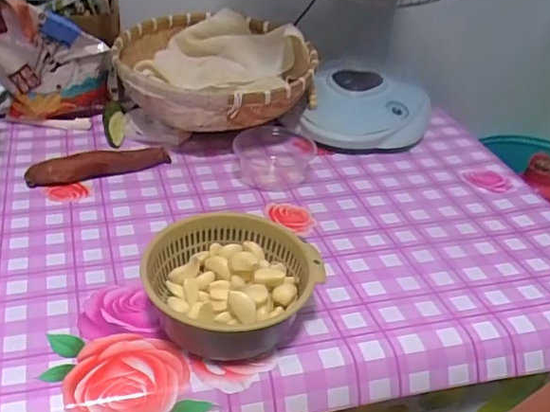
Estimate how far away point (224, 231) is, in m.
0.473
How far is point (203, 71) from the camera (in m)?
0.757
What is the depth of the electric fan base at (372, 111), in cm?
81.0
